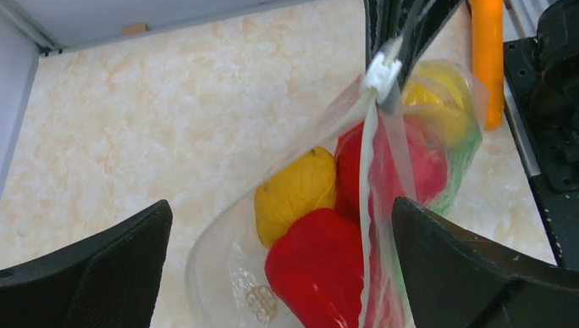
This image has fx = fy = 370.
Which has the larger distance to the camera, the spot at pixel (x=135, y=282) or the spot at pixel (x=493, y=121)?
the spot at pixel (x=493, y=121)
How do the spot at pixel (x=93, y=245) and the spot at pixel (x=50, y=202) compare, which is closer to the camera?
the spot at pixel (x=93, y=245)
how far the spot at pixel (x=110, y=52) from the spot at pixel (x=50, y=202)
26.6 cm
How far is the spot at pixel (x=110, y=52) from me, looking through this camera?
61.1 cm
For my depth test, please say which of the spot at pixel (x=234, y=126) and the spot at pixel (x=72, y=19) is the farther object.
the spot at pixel (x=72, y=19)
Distance of the spot at pixel (x=93, y=245) relative to the spot at pixel (x=72, y=19)?
71.6 cm
